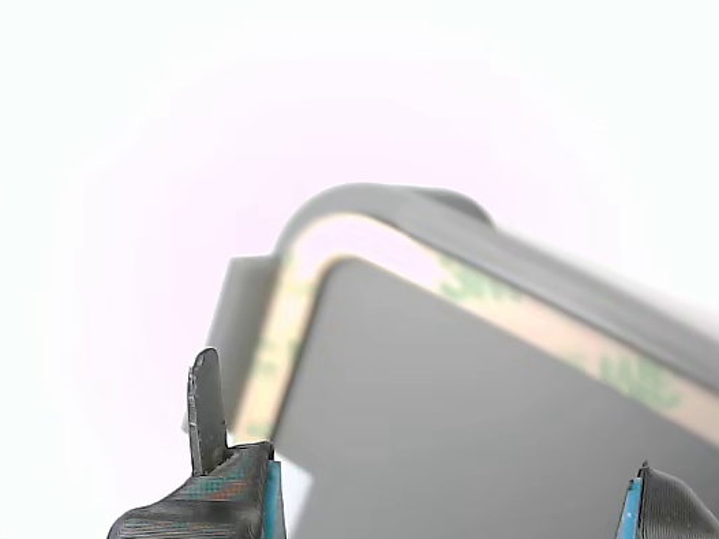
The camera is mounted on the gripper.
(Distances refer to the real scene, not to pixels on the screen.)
the point at <41, 516> ↔ the point at <631, 404> distance: 11.2 in
depth to the point at <104, 422>: 14.6 in
distance from camera to the point at <549, 78>: 10.9 in
the point at <392, 71> vs the point at <631, 404> farther: the point at <392, 71>
closest between the point at <41, 516> and the point at <420, 371>: the point at <420, 371>
the point at <135, 265> depth value: 14.0 in
Distance (the point at <420, 371>, the point at <392, 71>): 4.1 in
